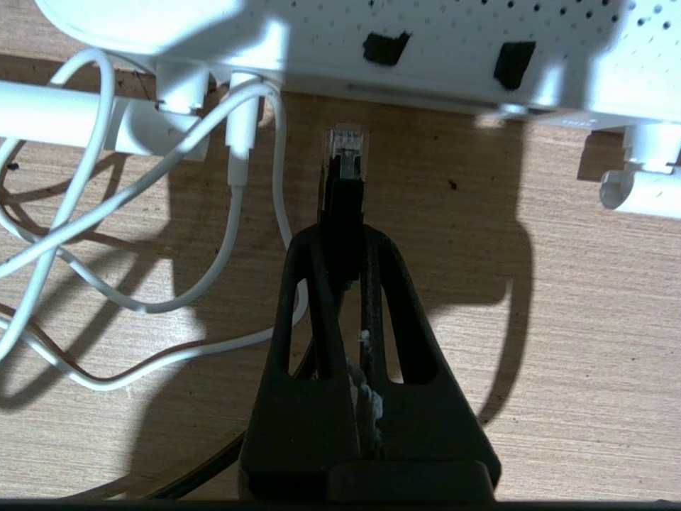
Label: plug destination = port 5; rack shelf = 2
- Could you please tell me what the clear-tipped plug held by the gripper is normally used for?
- It is normally used to connect a cable to a network device.
- what's the real distance the spot at (385, 48) to the spot at pixel (8, 101)
Tell me briefly.
- Looks like 10.2 cm.
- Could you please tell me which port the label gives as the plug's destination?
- Port 5
- what is distance between the spot at pixel (179, 444) and the spot at pixel (484, 251)
Tell me briefly.
- Estimated: 12.1 cm.
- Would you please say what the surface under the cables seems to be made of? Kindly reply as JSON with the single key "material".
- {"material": "wood or wood-effect laminate"}
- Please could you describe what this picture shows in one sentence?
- A black gripper holds a dark cable with a clear plug in front of a white device with holes in its casing, with white cables lying to the left on a wood-grain surface.
